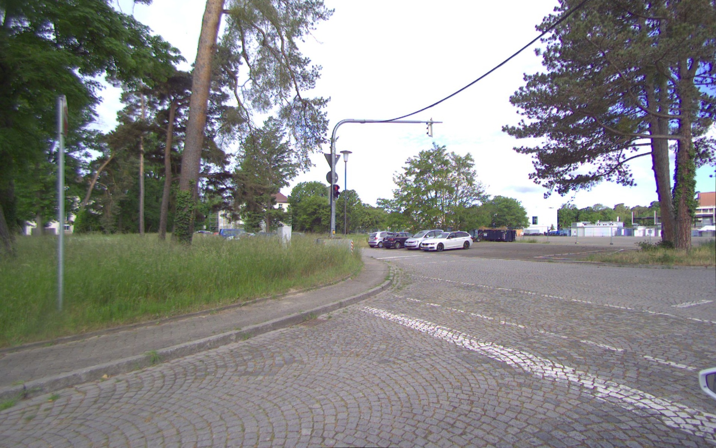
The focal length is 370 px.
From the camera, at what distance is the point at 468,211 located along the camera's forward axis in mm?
42212

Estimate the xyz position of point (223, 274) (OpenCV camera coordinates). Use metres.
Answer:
(-2.89, 0.97, 7.71)

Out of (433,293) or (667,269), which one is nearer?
(433,293)

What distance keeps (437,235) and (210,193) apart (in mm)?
18218

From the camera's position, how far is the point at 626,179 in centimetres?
2648

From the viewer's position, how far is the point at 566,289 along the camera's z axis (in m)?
9.04

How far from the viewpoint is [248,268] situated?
8209 millimetres

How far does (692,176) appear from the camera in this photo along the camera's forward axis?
18749mm

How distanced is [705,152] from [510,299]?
81.6ft

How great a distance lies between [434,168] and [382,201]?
6.28 metres

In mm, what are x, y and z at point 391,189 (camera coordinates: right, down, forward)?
(3533, -4058, 41866)

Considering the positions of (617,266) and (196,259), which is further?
(617,266)

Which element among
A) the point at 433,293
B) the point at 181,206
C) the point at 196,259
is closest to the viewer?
the point at 196,259

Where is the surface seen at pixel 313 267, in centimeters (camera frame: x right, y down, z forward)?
(-140, 116, 1082)

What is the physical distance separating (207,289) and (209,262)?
0.78 meters

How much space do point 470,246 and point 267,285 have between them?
2203cm

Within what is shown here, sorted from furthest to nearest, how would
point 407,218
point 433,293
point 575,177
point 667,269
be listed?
1. point 407,218
2. point 575,177
3. point 667,269
4. point 433,293

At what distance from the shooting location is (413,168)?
4123 centimetres

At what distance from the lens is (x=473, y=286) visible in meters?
9.99

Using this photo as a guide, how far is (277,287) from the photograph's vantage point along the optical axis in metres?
8.30

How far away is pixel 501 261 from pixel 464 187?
82.1ft

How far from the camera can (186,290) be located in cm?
690

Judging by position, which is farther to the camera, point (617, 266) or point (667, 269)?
point (617, 266)
